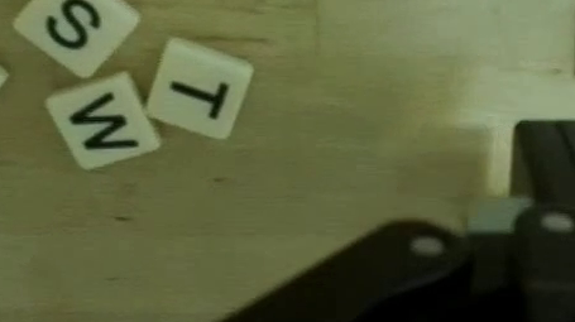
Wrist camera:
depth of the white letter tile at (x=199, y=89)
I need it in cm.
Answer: 19.6
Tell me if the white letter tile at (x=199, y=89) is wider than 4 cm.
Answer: nope
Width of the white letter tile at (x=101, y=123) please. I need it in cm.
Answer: 1.9
